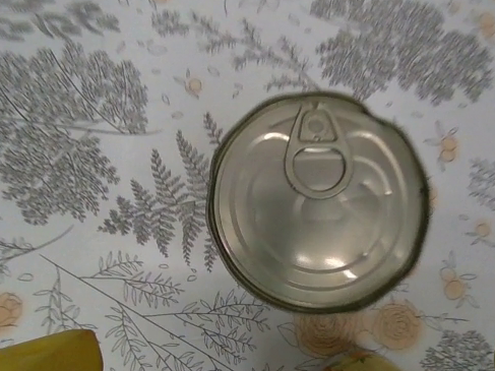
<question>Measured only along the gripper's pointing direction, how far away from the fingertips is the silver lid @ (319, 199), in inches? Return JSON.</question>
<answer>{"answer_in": 2.0}</answer>
